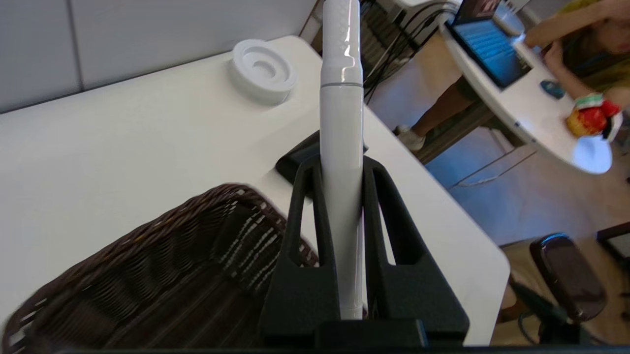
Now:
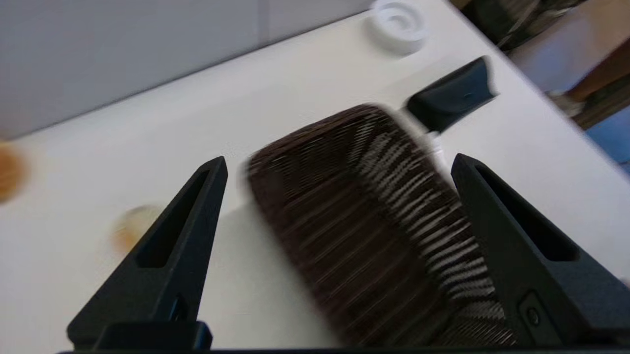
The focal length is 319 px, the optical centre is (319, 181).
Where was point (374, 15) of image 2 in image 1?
[237, 60]
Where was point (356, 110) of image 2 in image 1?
[211, 195]
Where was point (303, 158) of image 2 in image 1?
[136, 271]
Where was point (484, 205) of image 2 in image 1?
on the gripper
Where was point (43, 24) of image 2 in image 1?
out of view
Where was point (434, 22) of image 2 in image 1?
[301, 70]
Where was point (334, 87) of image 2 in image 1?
[188, 146]
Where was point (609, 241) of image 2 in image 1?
[472, 287]
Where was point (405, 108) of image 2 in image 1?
[276, 171]
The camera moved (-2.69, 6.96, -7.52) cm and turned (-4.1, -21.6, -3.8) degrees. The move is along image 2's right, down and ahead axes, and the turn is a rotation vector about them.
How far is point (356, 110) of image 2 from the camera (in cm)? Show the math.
Match in image 1: (211, 195)
Lens distortion: small
Without the rotation = (211, 195) rotated by (4.1, 21.6, 3.8) degrees = (335, 169)
Disparity in y = 169 − 110 = 59 px
Pixels from centre = 169 − 181 = -12 px
Depth = (focal length × move down − pixels from centre × move ahead) / disparity = (319 × 6.96 − (-12) × (-7.52)) / 59 = (2220.24 − 90.24) / 59 = 2130 / 59 = 36.1 cm
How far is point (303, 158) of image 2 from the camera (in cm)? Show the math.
Match in image 1: (136, 271)
Lens distortion: small
Without the rotation = (136, 271) rotated by (4.1, 21.6, 3.8) degrees = (270, 230)
Disparity in y = 230 − 158 = 72 px
Pixels from centre = 230 − 181 = 49 px
Depth = (focal length × move down − pixels from centre × move ahead) / disparity = (319 × 6.96 − 49 × (-7.52)) / 72 = (2220.24 − (-368.48)) / 72 = 2588.72 / 72 = 36.0 cm
